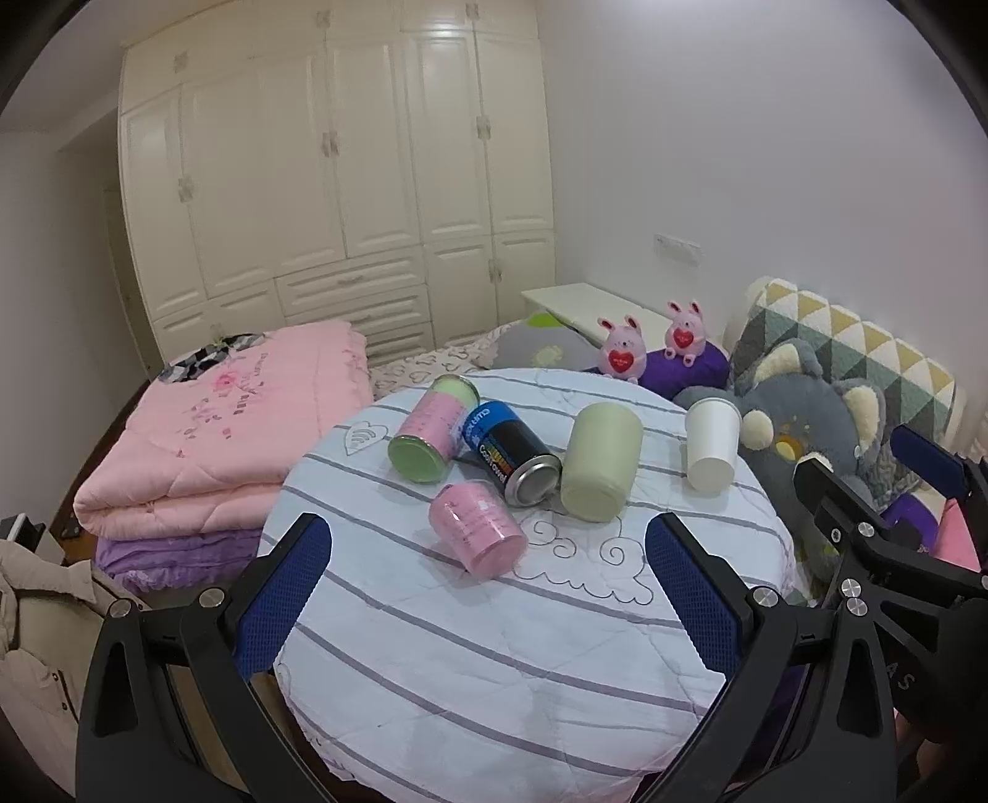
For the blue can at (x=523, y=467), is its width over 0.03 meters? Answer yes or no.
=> Yes.
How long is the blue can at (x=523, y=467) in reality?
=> close to 12.1 centimeters
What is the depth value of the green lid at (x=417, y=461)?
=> Looks like 39.0 centimeters.
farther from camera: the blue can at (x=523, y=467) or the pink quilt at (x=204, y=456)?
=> The pink quilt is the farther one.
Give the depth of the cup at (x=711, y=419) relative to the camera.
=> I'd estimate 35.8 centimeters.
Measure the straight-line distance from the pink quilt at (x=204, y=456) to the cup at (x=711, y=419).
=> The distance is about 97.3 centimeters.
